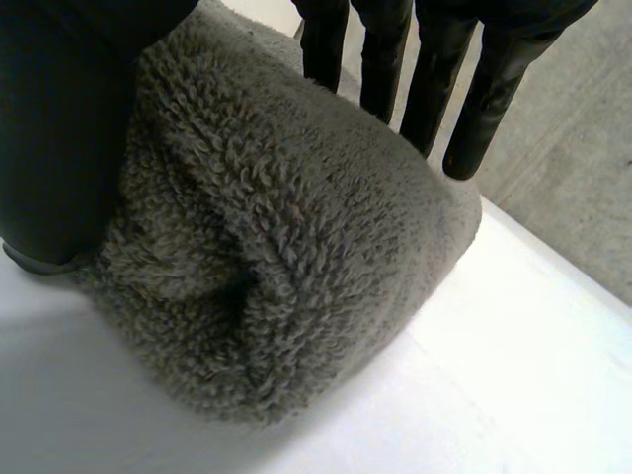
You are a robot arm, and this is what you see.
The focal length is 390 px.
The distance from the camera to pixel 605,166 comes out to 55 cm.
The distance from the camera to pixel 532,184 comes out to 61 cm.
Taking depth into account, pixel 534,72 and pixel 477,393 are 61 cm apart.
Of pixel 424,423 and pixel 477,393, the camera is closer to pixel 424,423.
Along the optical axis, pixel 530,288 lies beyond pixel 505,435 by 17 cm.
